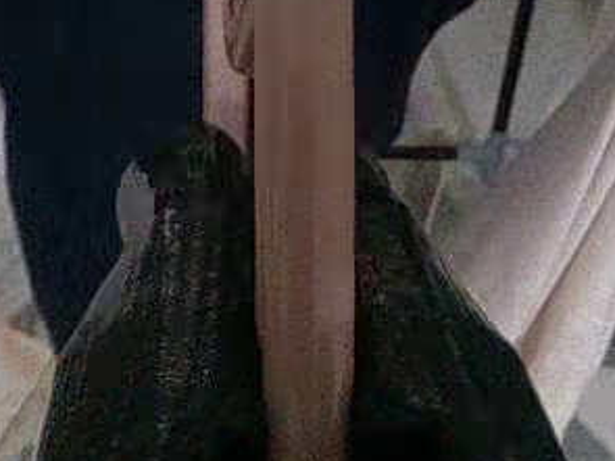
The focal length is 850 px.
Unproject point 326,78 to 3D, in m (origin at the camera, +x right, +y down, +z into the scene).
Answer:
(0.001, -0.011, 0.064)

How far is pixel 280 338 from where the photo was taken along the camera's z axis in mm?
63

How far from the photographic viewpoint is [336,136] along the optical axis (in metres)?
0.064

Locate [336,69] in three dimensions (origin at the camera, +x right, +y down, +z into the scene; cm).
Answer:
(0.2, -1.2, 6.4)

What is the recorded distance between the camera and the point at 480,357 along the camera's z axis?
0.064m

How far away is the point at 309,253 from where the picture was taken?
63mm

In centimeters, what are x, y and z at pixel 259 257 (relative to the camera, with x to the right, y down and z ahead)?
(-0.4, 0.2, 6.5)

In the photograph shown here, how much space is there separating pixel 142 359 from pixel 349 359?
0.015 metres

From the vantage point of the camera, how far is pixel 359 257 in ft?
0.228

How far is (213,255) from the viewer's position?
0.221 ft

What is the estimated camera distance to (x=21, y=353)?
85.7 centimetres

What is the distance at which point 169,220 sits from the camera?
7.2cm

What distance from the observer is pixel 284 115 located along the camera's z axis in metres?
0.063
